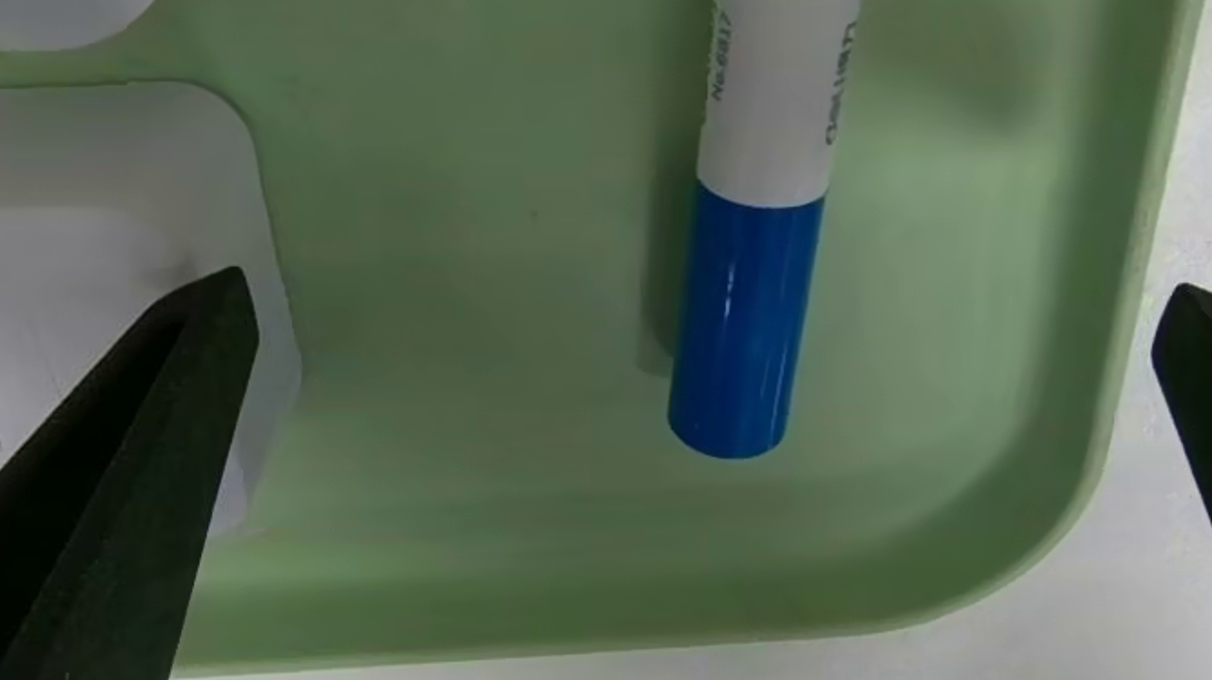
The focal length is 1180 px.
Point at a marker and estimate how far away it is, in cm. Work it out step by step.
Location: (797, 17)
Endpoints: (709, 68), (842, 91)
Span in pixels = sqrt((842 - 709)**2 + (91 - 68)**2) = 135 px
Real span ~ 1.5 cm
Depth = focal length * real span / span in pixels = 1180 * 1.5 / 135 = 13.1 cm
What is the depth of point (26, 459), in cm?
9.0
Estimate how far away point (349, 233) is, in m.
0.156
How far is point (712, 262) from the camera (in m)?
0.144
